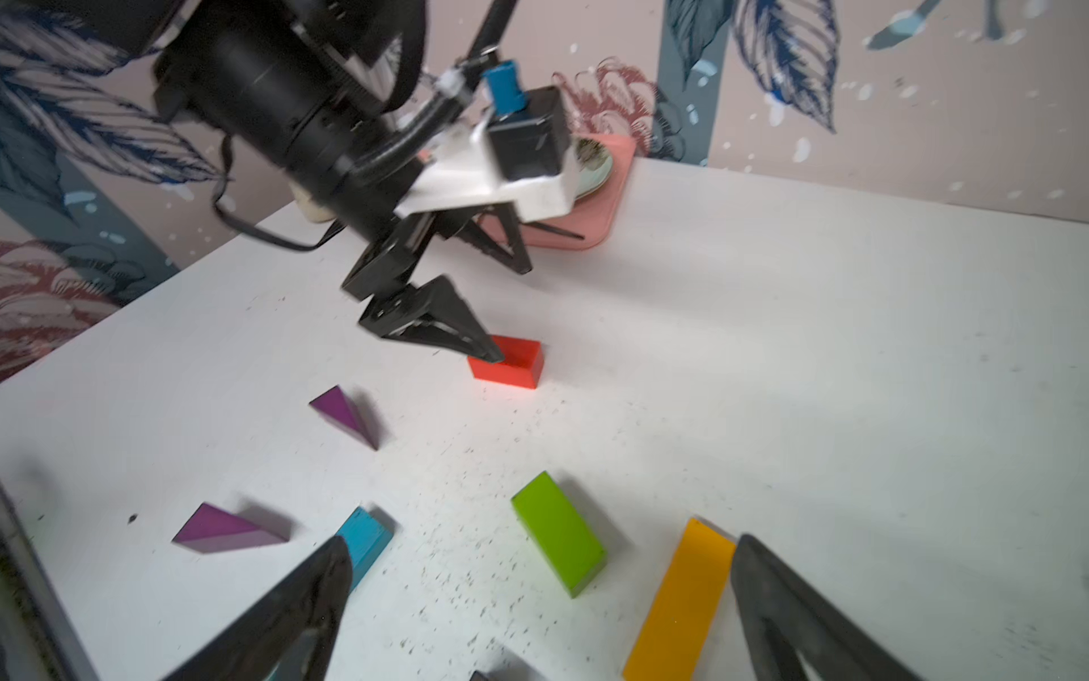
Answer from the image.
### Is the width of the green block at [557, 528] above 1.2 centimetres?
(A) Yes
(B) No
A

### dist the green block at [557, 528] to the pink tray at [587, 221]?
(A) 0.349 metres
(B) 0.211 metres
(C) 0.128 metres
A

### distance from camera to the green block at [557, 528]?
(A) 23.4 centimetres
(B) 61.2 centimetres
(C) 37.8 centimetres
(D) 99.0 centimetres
A

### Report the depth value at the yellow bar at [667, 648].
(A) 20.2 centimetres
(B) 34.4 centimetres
A

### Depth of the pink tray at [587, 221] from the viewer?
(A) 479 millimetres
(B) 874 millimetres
A

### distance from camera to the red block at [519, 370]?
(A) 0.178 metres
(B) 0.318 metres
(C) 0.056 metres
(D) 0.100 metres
B

